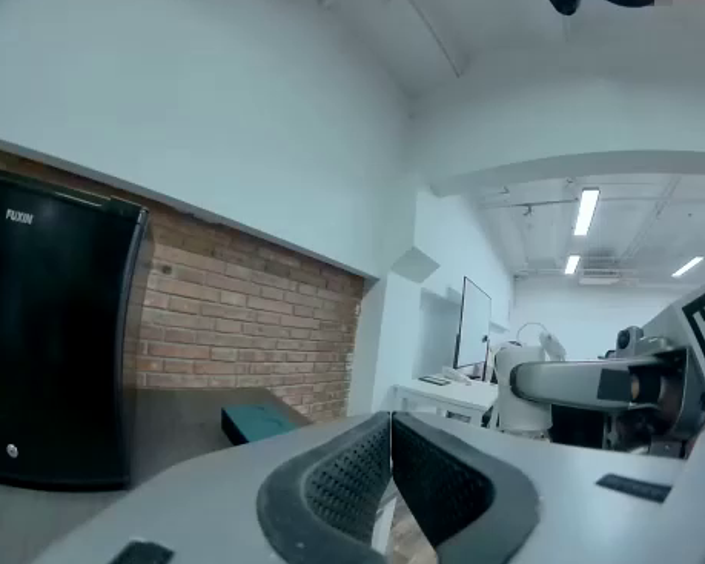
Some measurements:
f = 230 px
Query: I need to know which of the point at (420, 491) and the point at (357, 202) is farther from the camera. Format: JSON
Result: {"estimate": "point at (357, 202)"}
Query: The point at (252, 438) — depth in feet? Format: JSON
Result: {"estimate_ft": 1.5}
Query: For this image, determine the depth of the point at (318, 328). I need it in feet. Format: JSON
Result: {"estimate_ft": 4.2}
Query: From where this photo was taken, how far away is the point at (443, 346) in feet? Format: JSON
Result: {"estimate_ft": 7.3}
